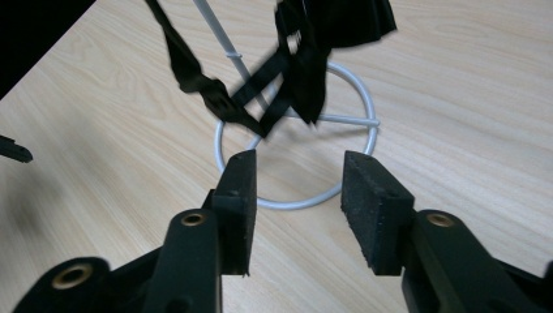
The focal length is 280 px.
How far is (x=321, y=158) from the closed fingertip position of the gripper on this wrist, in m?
0.11

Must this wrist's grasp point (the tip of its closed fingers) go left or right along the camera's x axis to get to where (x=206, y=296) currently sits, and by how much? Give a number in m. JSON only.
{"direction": "left", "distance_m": 0.021}

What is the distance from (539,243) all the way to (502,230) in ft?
0.05

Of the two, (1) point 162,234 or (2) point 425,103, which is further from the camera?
(1) point 162,234

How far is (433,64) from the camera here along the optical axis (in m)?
0.22

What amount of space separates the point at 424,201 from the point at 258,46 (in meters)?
0.21

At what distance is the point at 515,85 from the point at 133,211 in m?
0.31

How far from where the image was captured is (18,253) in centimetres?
28.1

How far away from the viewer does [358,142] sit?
0.693 feet

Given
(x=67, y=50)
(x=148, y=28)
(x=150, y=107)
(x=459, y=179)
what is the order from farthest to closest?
1. (x=67, y=50)
2. (x=148, y=28)
3. (x=150, y=107)
4. (x=459, y=179)

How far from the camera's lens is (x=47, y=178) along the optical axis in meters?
0.31

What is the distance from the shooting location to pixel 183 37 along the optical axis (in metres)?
0.33

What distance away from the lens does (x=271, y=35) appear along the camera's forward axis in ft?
0.94

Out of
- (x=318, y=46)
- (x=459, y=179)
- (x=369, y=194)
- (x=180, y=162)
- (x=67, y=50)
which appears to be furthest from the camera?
(x=67, y=50)

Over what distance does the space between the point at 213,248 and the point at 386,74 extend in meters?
0.21

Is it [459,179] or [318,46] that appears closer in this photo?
[318,46]

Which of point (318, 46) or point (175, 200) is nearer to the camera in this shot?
point (318, 46)

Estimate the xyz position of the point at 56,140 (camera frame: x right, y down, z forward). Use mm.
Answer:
(-261, -20, 335)

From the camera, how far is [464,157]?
18.4 centimetres

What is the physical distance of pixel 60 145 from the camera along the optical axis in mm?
329

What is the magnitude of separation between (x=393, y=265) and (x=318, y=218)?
0.12 meters

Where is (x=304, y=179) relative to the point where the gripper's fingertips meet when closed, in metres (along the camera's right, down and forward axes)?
(0.013, 0.008, 0.101)

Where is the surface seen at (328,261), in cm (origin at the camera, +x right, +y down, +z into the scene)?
(3.5, 6.9, 18.6)

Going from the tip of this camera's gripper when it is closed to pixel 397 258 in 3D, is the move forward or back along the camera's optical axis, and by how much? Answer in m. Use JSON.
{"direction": "back", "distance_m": 0.035}

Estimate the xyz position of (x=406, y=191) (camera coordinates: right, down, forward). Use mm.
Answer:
(35, 9, 76)

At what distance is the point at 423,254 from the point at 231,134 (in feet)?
0.68

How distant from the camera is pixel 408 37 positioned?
23.3cm
